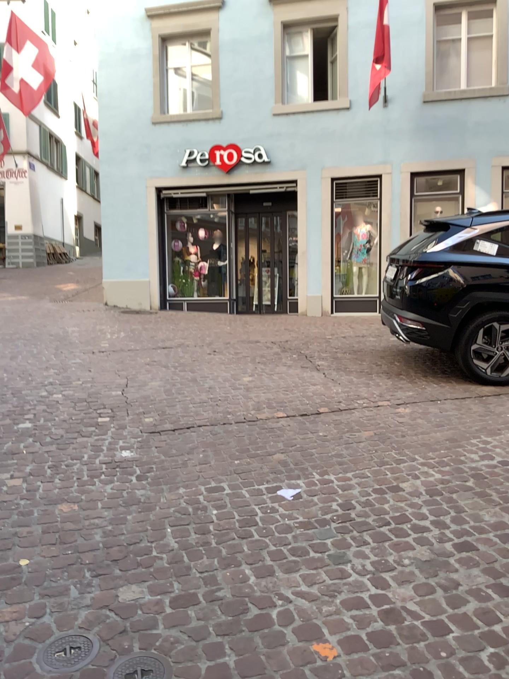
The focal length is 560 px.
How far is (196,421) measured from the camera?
4.28 meters

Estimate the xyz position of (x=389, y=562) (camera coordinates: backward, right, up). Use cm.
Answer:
(-245, 58, -98)

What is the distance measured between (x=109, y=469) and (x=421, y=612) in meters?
2.01

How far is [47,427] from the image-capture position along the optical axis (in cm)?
413

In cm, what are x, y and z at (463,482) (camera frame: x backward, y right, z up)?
(-319, 118, -82)

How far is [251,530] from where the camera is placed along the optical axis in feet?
8.89

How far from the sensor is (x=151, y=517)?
9.31 feet

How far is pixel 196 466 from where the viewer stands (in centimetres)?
348

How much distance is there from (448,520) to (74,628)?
179 cm

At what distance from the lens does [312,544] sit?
260cm

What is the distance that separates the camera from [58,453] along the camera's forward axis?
12.0 ft

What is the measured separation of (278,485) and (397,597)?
3.55 ft

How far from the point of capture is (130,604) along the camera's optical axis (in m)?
2.17

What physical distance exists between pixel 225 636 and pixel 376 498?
51.0 inches

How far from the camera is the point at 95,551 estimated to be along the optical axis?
2521mm

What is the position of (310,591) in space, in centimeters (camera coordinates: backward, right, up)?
(-225, 22, -102)
